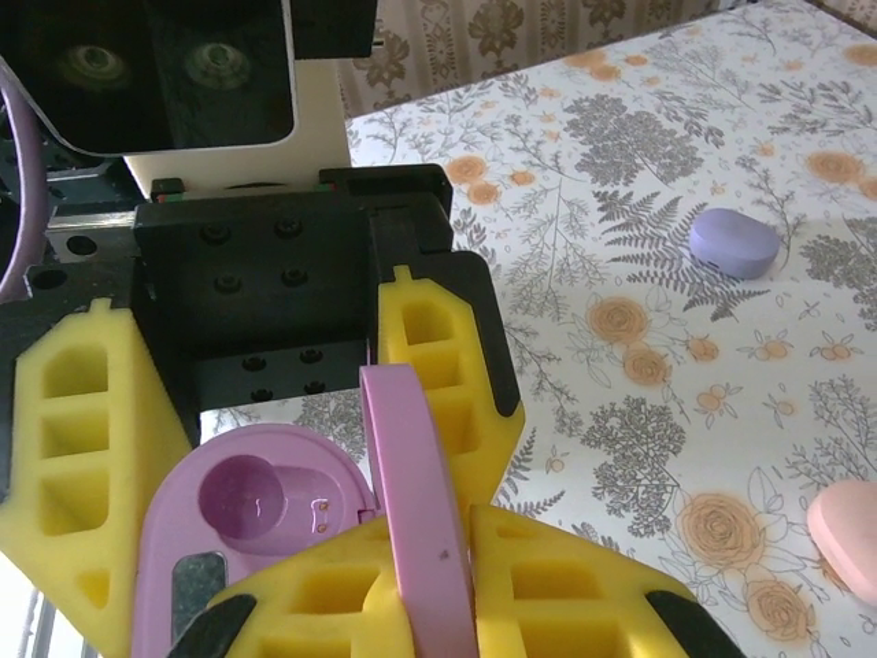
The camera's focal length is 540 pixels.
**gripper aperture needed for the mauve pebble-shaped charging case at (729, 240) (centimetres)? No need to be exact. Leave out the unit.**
6

